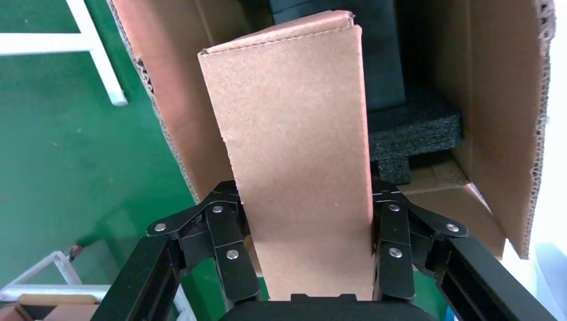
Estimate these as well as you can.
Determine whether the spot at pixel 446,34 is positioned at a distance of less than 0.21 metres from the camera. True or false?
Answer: False
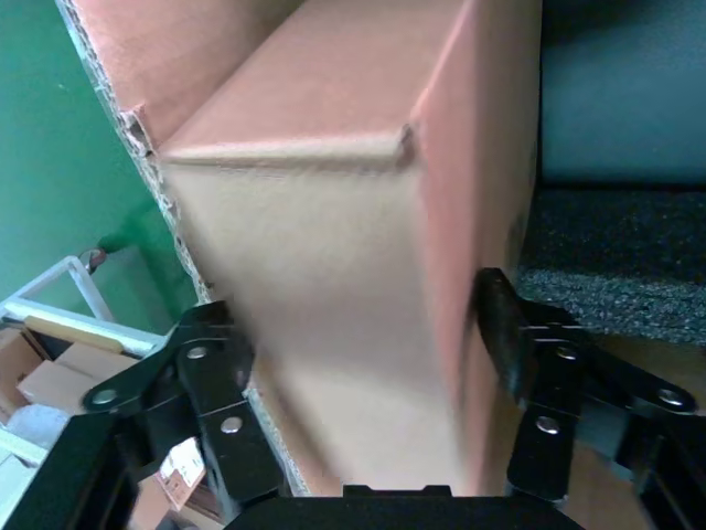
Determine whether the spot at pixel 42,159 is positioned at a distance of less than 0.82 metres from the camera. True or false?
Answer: False
